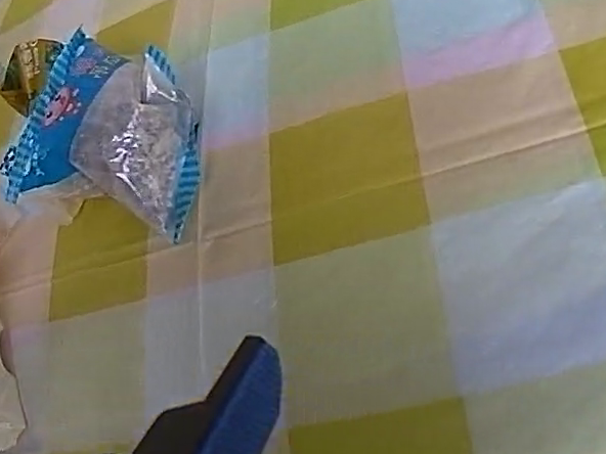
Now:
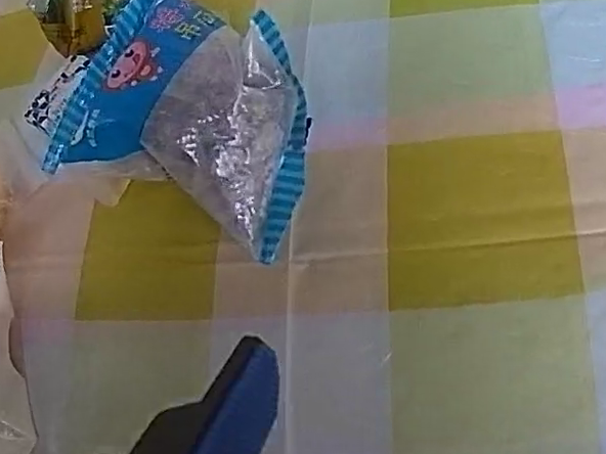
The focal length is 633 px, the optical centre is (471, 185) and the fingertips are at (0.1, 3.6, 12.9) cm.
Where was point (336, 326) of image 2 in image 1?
[235, 286]
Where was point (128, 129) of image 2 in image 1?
[60, 154]
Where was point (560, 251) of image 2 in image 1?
[410, 192]
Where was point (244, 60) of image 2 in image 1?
[142, 85]
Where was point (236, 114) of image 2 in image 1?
[136, 126]
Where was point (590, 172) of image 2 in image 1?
[433, 122]
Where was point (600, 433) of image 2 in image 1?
[451, 343]
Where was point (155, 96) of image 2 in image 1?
[76, 124]
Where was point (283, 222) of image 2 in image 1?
[187, 208]
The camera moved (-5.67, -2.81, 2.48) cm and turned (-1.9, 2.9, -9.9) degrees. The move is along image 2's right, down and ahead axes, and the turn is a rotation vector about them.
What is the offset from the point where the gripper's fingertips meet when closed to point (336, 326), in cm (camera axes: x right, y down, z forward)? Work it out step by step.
Same point in image 1: (235, 286)
Lens distortion: too large to triangulate
Estimated depth ≈ 17.7 cm
Right of the camera ≈ -3.9 cm
Down from the camera ≈ 4.1 cm
Offset = (right, down, depth) - fingertips = (-3.9, 4.1, 17.7) - (0.1, 3.6, 12.9) = (-4.0, 0.5, 4.8) cm
Between the fingers? no
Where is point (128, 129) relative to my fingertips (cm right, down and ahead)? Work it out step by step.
Same point in image 1: (60, 154)
Lens distortion: too large to triangulate
Estimated depth ≈ 16.4 cm
Right of the camera ≈ -10.0 cm
Down from the camera ≈ -1.6 cm
Offset = (right, down, depth) - fingertips = (-10.0, -1.6, 16.4) - (0.1, 3.6, 12.9) = (-10.1, -5.2, 3.5) cm
Between the fingers? no
